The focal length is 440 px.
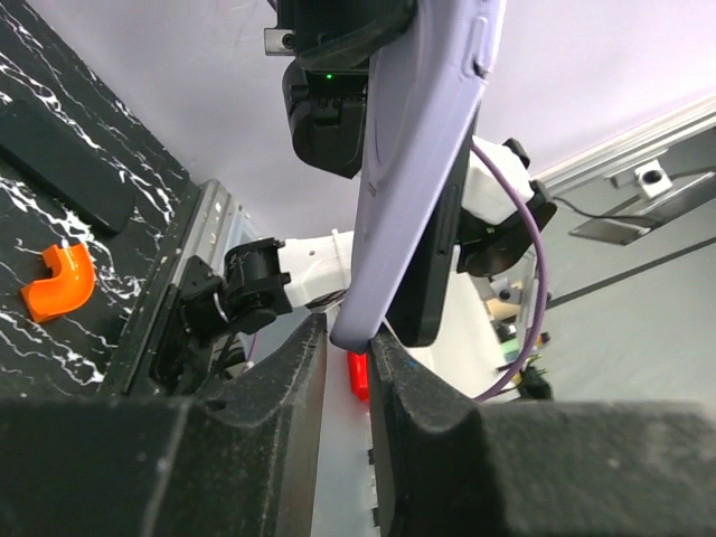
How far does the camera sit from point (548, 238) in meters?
3.174

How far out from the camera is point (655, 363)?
7.759 feet

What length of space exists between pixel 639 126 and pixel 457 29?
78.6 centimetres

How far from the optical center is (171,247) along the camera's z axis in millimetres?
573

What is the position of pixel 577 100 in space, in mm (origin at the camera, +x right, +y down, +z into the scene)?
(354, -267, 673)

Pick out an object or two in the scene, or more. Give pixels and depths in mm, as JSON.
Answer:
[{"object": "case", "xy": [420, 145], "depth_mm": 102}, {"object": "dull black flat rectangle", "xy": [62, 168], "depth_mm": 447}]

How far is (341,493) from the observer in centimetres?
68.4

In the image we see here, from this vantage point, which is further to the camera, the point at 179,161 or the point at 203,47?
the point at 179,161

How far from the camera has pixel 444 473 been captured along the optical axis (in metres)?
0.042

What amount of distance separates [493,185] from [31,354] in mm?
416

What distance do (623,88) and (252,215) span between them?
0.637m

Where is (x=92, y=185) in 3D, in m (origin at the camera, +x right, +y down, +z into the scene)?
(-0.282, -0.095, 0.476)

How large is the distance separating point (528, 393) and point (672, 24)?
2.093m

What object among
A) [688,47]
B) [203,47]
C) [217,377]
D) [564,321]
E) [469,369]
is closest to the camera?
[217,377]

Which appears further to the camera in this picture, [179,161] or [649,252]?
[649,252]

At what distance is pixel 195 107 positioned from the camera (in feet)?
2.091

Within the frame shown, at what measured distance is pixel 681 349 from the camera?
2.346 metres

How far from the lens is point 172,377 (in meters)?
0.469
